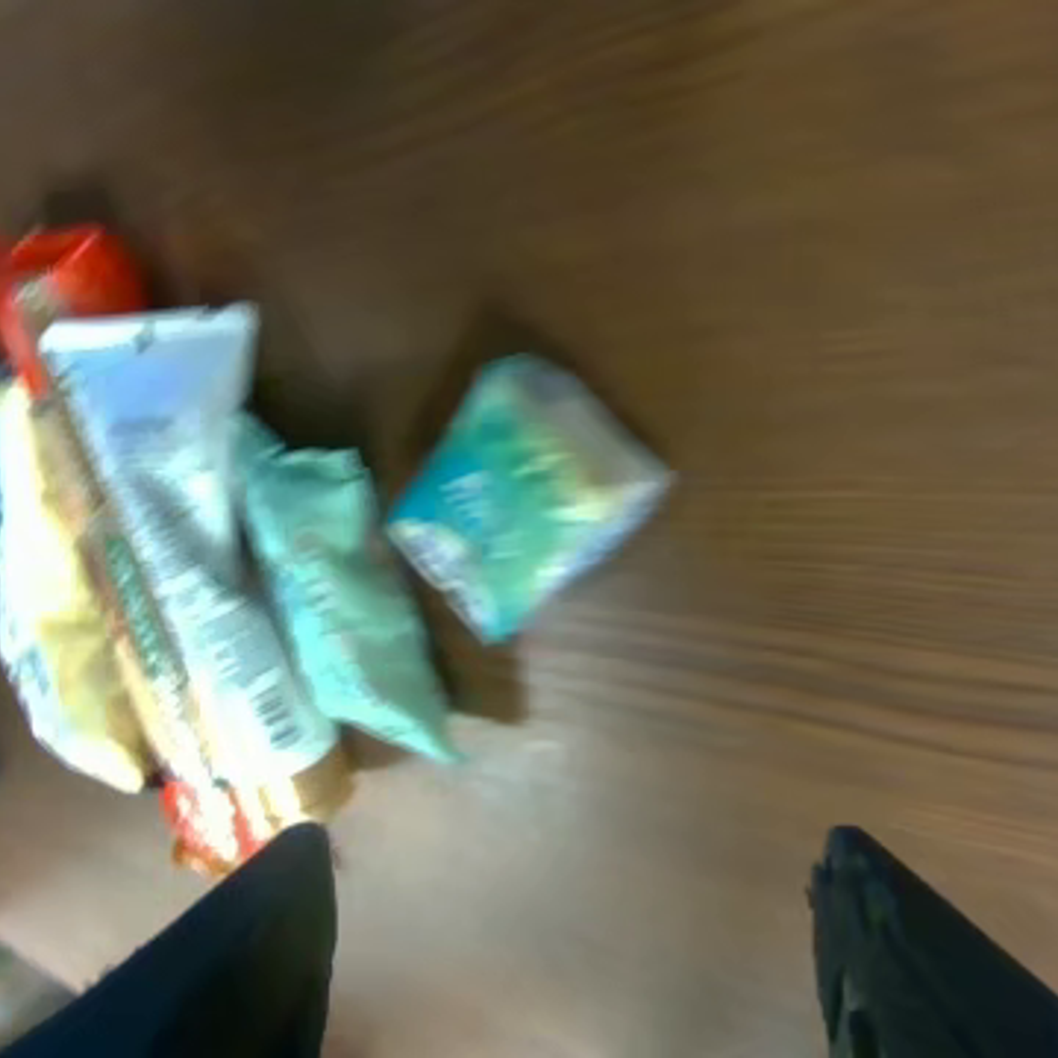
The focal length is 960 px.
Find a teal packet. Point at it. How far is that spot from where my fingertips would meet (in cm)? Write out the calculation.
Where the fingertips would meet: pixel (565, 876), depth: about 9.5 cm
Teal packet: pixel (533, 489), depth: about 25.0 cm
Forward = object depth - fingertip depth = 25.0 - 9.5 = 15.5 cm
Right of the fingertips: about -0.9 cm
Down from the fingertips: about -4.4 cm
Total distance = sqrt(forward^2 + right^2 + down^2) = sqrt(15.5^2 + (-0.9)^2 + (-4.4)^2) = 16.1 cm
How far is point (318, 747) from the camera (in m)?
0.382
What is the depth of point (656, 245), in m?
0.242
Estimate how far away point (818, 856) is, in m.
0.280
